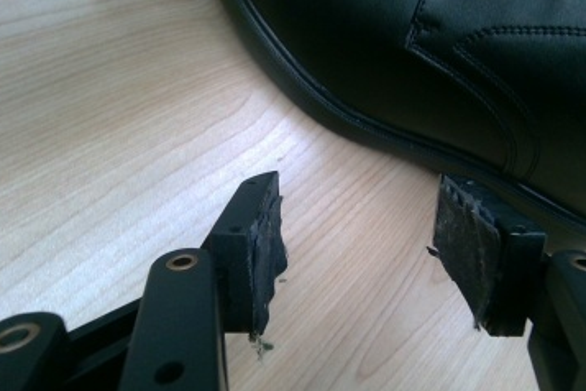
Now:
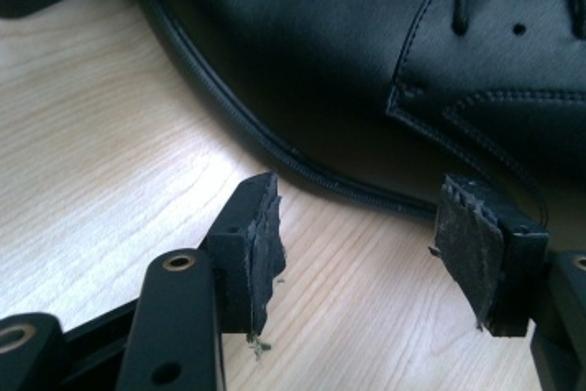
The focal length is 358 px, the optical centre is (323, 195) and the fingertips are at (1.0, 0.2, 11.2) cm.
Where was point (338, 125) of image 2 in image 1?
[364, 62]
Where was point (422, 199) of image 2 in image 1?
[433, 137]
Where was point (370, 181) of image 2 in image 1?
[388, 118]
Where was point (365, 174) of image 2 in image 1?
[384, 112]
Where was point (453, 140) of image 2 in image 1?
[461, 72]
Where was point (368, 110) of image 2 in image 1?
[390, 47]
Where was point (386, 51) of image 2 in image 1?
out of view
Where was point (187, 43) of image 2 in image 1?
out of view
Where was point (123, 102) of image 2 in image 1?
[182, 40]
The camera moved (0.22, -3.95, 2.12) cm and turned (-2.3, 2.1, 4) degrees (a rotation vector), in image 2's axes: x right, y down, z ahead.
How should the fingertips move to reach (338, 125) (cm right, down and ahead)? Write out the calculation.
In image 1: (364, 62)
Lens distortion: small
Without the rotation = (364, 62) rotated by (2.3, -2.1, -4) degrees = (341, 44)
Disparity in y = 44 - 125 = -81 px
Pixels from centre = 44 - 195 = -151 px
Depth = (focal length · move down - pixels from centre · move ahead) / disparity = (358 · (-3.95) - (-151) · 2.12) / (-81) = (-1414.1 - (-320.12)) / (-81) = -1093.98 / (-81) = 13.5 cm
Right of the camera = (x - centre x) · depth / focal length = (338 - 323) · 13.5 / 358 = 0.6 cm
Down from the camera = (y - centre y) · depth / focal length = (125 - 195) · 13.5 / 358 = -2.6 cm
From the fingertips = (right, down, depth) - fingertips = (0.6, -2.6, 13.5) - (1.0, 0.2, 11.2) = (-0.4, -2.8, 2.3) cm
Between the fingers? no
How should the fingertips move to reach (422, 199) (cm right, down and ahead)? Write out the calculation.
In image 1: (433, 137)
Lens distortion: small
Without the rotation = (433, 137) rotated by (2.3, -2.1, -4) degrees = (415, 116)
Disparity in y = 116 - 199 = -83 px
Pixels from centre = 116 - 195 = -79 px
Depth = (focal length · move down - pixels from centre · move ahead) / disparity = (358 · (-3.95) - (-79) · 2.12) / (-83) = (-1414.1 - (-167.48)) / (-83) = -1246.62 / (-83) = 15.0 cm
Right of the camera = (x - centre x) · depth / focal length = (422 - 323) · 15.0 / 358 = 4.1 cm
Down from the camera = (y - centre y) · depth / focal length = (199 - 195) · 15.0 / 358 = 0.2 cm
From the fingertips = (right, down, depth) - fingertips = (4.1, 0.2, 15.0) - (1.0, 0.2, 11.2) = (3.1, 0.0, 3.8) cm
Between the fingers? no
